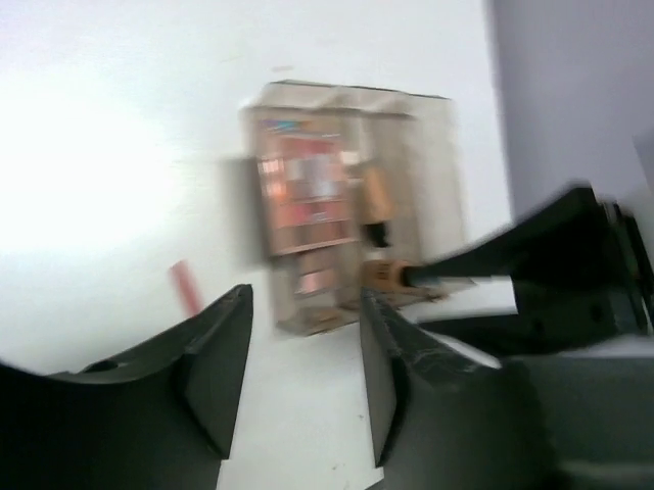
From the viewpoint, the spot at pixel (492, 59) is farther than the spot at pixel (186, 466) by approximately 548 millimeters.
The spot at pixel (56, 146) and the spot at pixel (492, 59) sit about 615 millimeters from each other.
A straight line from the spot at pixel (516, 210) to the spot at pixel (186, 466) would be 703 millimeters long.
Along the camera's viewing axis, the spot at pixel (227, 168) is 383 millimeters out.
